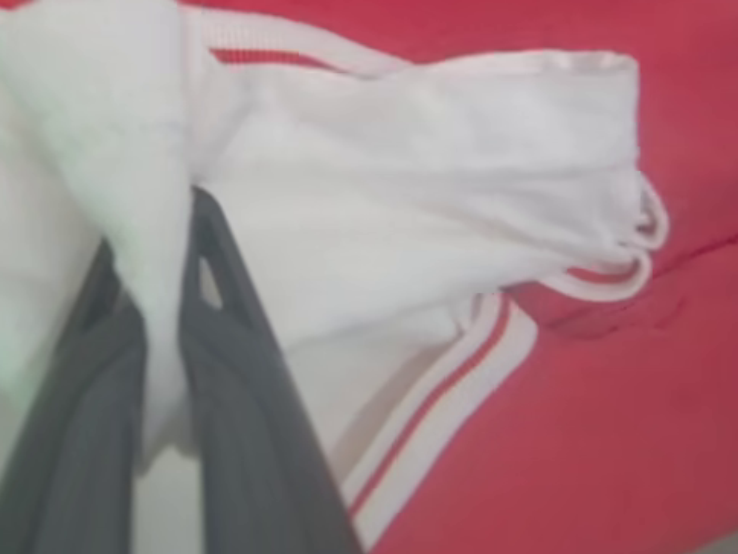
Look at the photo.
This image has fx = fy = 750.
Depth of the spot at column 718, row 3 from the viewer in centimetres? approx. 24 cm
Report the depth value at the spot at column 278, row 57. (in centimetres) approx. 15 cm
quick q: the spot at column 660, row 86 farther from cam than the spot at column 304, row 55? (yes/no) yes
Between the spot at column 688, row 409 and the spot at column 304, row 55, what's the distance in centimetres? approx. 13 cm
I want the one farther from the camera, the spot at column 525, row 409 or the spot at column 688, row 409. the spot at column 688, row 409
Tell me the distance between the camera and the spot at column 720, row 121. (in centimetres) approx. 23 cm
